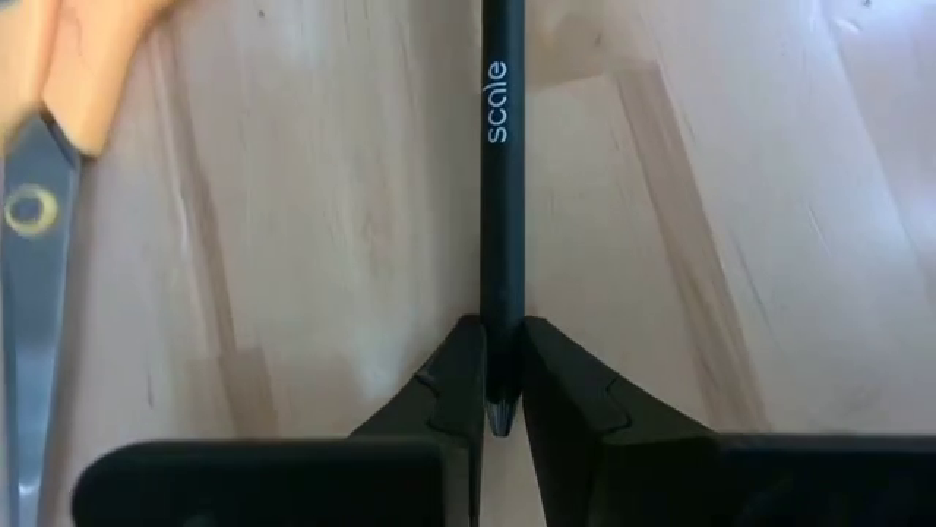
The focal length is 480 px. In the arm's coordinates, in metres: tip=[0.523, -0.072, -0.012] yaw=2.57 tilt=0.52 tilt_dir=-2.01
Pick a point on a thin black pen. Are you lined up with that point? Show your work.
Thin black pen: at (499, 174)
Spot straight below the gripper: (513, 343)
Offset right in the image ≈ -0.002 m
Offset up in the image ≈ 0.035 m
Image right, in the arm's axes = (cos(yaw), sin(yaw)) = (cos(2.57), sin(2.57)) = (-0.841, 0.541)
Image up, in the arm's axes = (-sin(yaw), cos(yaw)) = (-0.541, -0.841)
Move = offset right × image right + offset up × image up = -0.002 × (-0.841, 0.541) + 0.035 × (-0.541, -0.841) = (-0.017, -0.031) m
New position = tip + move = (0.523, -0.072) + (-0.017, -0.031) = (0.506, -0.103) m
Distance to move = √((-0.017)² + (-0.031)²) = 0.035 m
Lined up (within 0.02 m)? 0.035 ≥ 0.02, so no
